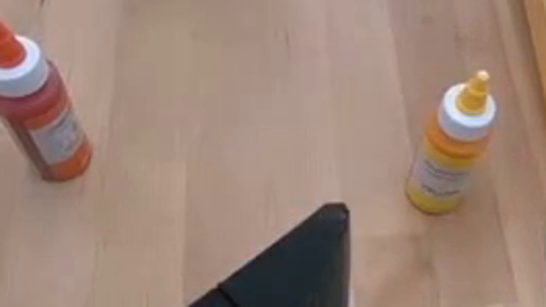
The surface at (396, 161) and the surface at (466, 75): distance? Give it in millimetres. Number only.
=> 90
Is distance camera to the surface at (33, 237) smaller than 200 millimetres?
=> no
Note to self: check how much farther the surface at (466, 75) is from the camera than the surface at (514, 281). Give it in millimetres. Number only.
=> 76
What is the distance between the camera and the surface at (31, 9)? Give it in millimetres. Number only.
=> 479
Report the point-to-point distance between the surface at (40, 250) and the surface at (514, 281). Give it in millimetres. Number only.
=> 266
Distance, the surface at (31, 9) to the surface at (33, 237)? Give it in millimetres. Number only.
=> 169
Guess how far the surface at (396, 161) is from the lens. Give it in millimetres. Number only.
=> 417
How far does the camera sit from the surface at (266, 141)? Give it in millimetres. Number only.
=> 426
